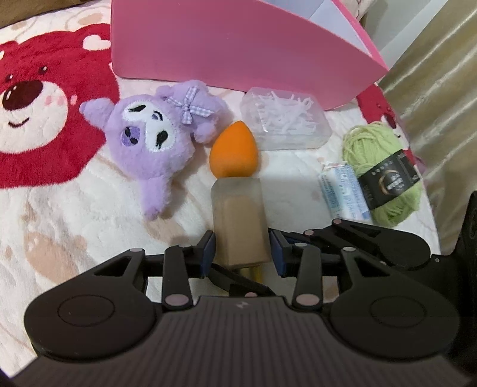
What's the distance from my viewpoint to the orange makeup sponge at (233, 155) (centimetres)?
16.6 centimetres.
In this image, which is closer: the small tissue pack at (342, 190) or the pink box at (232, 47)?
The pink box.
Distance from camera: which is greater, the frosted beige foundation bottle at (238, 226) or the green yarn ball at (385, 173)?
The green yarn ball.
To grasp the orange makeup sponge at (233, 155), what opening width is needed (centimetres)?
3.8 centimetres.
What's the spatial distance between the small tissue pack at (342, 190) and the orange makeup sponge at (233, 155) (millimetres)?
120 millimetres.
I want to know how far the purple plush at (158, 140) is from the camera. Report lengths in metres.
0.142 metres.
